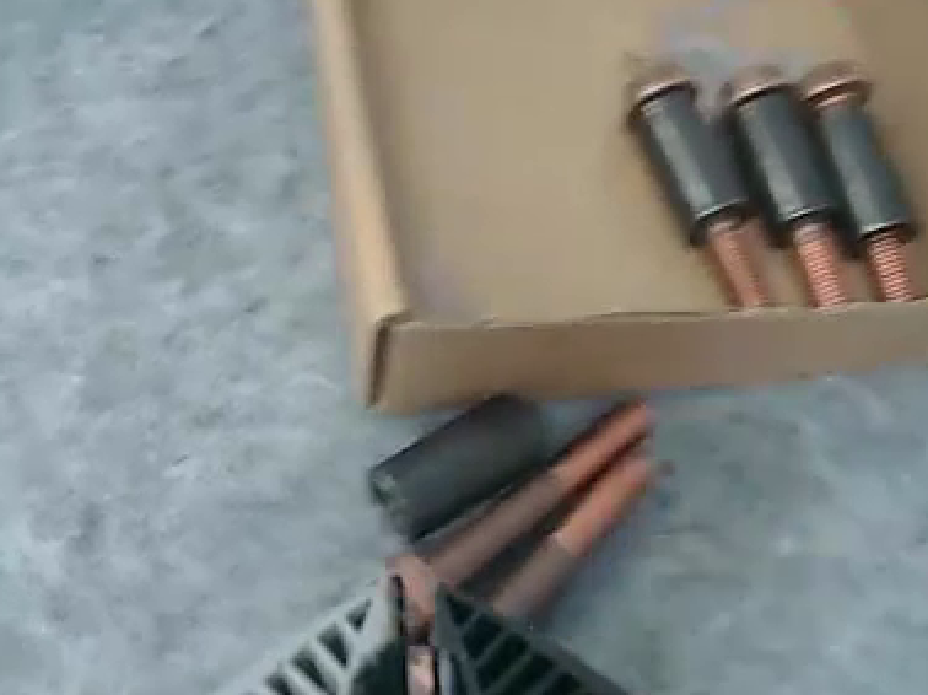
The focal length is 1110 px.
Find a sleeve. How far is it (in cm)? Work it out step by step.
Location: (455, 455)
Edge pixels: (381, 513), (543, 416)
Apparent size = √((543 − 381)² + (513 − 416)²) = 189 px
True size ≈ 4.0 cm
Distance from the camera = focal length × true size ÷ apparent size = 1110 × 4.0 ÷ 189 = 23.5 cm
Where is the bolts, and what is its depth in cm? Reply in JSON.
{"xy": [592, 521], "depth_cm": 22.9}
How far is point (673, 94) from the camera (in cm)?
27.4
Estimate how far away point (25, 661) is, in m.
0.208
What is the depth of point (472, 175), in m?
0.274
